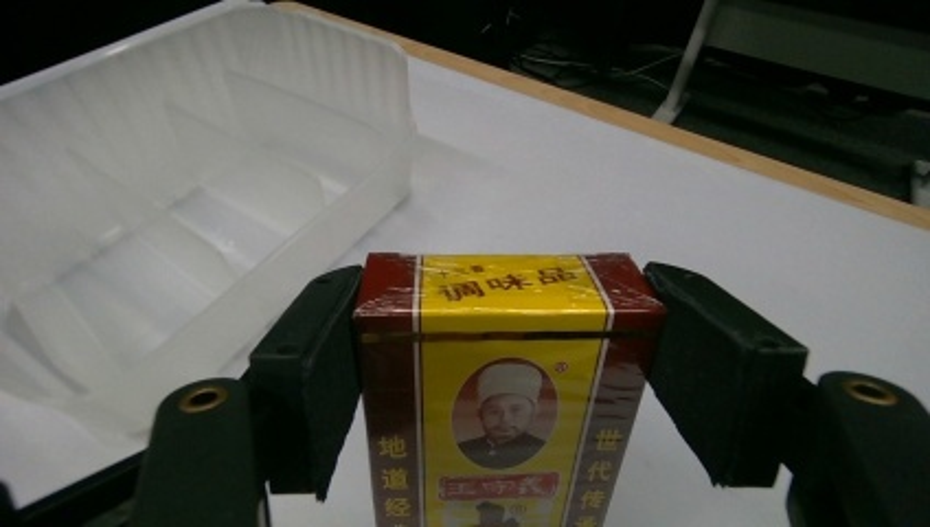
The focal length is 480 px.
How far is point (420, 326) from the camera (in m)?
0.082
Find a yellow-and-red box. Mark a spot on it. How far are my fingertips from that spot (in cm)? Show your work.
Where the fingertips would meet: pixel (501, 291), depth ≈ 11.2 cm
Yellow-and-red box: pixel (507, 339), depth ≈ 8.4 cm
Forward = object depth − fingertip depth = 8.4 − 11.2 = -2.8 cm
Right of the fingertips ≈ -0.1 cm
Down from the fingertips ≈ 0.7 cm
Total distance = √(forward² + right² + down²) = √((-2.8)² + (-0.1)² + 0.7²) = 2.9 cm
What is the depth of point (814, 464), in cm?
6.3
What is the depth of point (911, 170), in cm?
146.0
